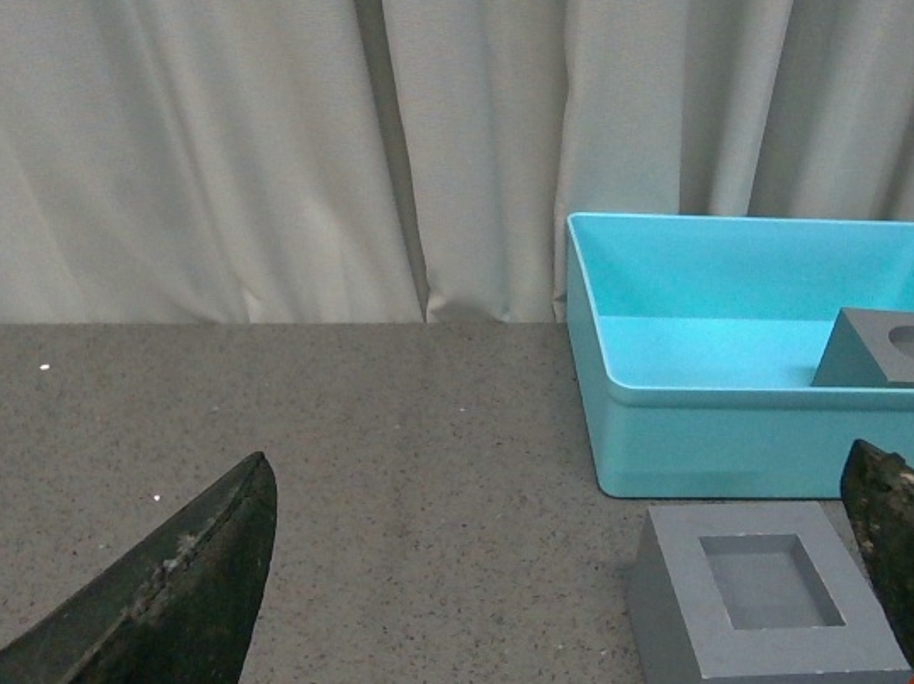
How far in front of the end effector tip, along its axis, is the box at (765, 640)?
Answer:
about 0.104 meters
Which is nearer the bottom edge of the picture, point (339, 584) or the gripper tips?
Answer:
point (339, 584)
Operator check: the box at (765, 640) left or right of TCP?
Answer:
right
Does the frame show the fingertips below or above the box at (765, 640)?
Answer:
above
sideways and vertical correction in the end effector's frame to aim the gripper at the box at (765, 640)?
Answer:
0.107 meters to the right and 0.182 meters down
